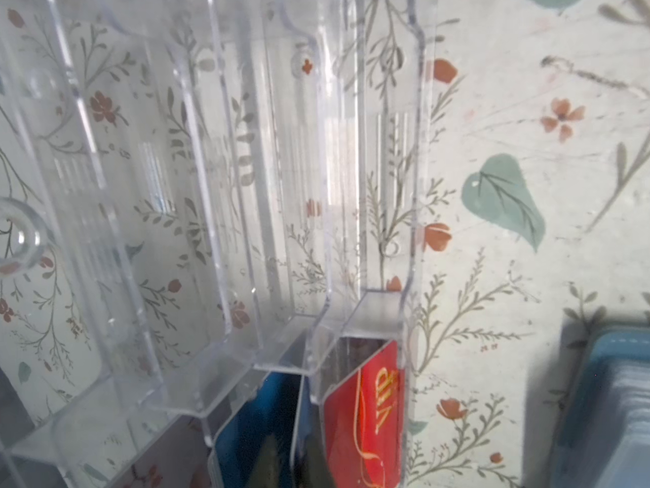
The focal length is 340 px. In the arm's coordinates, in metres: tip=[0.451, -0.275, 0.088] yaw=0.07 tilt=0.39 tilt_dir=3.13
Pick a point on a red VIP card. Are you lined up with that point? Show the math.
Red VIP card: at (363, 410)
Where the gripper would land: (307, 409)
Offset right in the image ~ 0.015 m
Offset up in the image ~ -0.018 m
Image right, in the arm's axes = (cos(yaw), sin(yaw)) = (cos(0.07), sin(0.07)) = (0.998, 0.070)
Image up, in the arm's axes = (-sin(yaw), cos(yaw)) = (-0.070, 0.998)
Move = offset right * image right + offset up * image up = 0.015 * (0.998, 0.070) + (-0.018) * (-0.070, 0.998) = (0.016, -0.017) m
New position = tip + move = (0.451, -0.275) + (0.016, -0.017) = (0.467, -0.292) m
Distance to move = sqrt(0.016**2 + (-0.017)**2) = 0.023 m
Lined up (within 0.02 m)? 0.023 >= 0.02, so no
